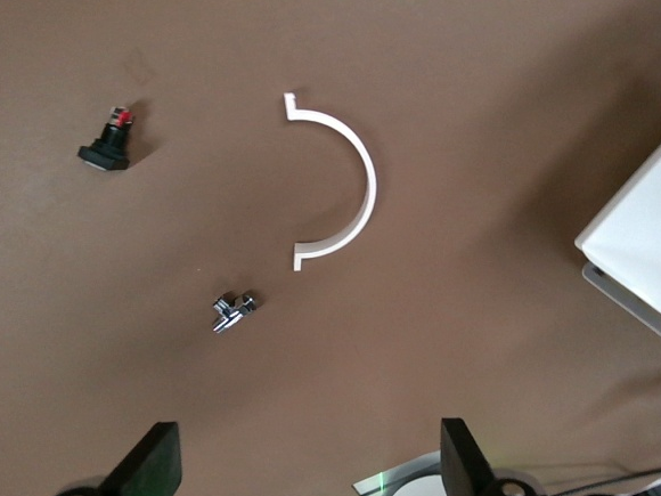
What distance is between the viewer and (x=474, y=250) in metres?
0.53

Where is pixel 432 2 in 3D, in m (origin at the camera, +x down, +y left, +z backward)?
(-0.237, -0.099, -0.430)

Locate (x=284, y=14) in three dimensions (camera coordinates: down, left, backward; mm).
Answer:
(-224, 44, -430)

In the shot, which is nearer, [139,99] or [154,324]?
[139,99]

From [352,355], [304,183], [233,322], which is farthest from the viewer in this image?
[352,355]

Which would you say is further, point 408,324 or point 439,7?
point 408,324

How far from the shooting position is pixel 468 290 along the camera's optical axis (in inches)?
21.79

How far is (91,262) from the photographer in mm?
520

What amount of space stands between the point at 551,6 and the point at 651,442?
0.66 meters

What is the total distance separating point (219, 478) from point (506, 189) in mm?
581

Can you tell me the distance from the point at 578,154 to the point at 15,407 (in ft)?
2.57

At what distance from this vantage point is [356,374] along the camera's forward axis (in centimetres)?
59.8

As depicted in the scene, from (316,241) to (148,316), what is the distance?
0.23 m

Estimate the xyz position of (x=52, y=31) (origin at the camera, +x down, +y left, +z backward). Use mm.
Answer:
(-205, 263, -428)

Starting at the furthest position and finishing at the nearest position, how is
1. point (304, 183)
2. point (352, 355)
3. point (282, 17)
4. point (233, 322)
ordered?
point (352, 355)
point (233, 322)
point (304, 183)
point (282, 17)

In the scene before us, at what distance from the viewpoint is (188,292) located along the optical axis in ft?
1.77

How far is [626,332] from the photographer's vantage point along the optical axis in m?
0.59

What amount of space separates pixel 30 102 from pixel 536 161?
1.760 ft

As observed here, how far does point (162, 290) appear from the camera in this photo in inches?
21.13

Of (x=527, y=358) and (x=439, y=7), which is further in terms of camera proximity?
(x=527, y=358)

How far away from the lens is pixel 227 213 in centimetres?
50.4

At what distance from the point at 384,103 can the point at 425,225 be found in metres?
0.15

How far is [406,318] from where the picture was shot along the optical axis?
22.31 inches
